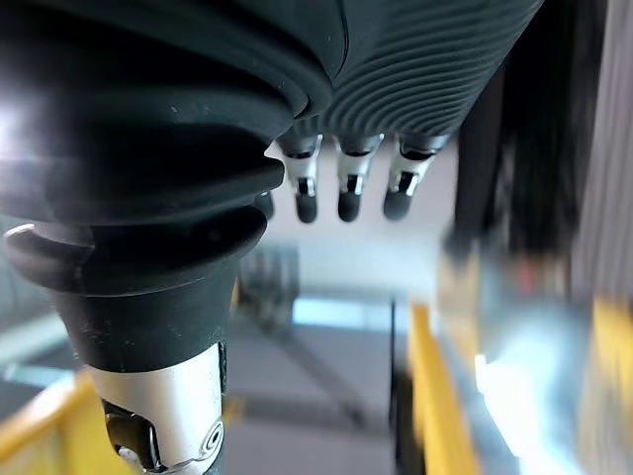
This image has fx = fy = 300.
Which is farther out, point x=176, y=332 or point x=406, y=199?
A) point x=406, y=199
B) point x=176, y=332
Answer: A)
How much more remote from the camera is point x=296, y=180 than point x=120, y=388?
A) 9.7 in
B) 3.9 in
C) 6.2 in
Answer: B)
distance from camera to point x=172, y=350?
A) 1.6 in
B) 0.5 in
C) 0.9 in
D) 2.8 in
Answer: D)
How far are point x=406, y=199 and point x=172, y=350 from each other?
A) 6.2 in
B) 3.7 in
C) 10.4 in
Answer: A)
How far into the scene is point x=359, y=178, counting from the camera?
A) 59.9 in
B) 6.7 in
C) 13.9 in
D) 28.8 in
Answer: B)
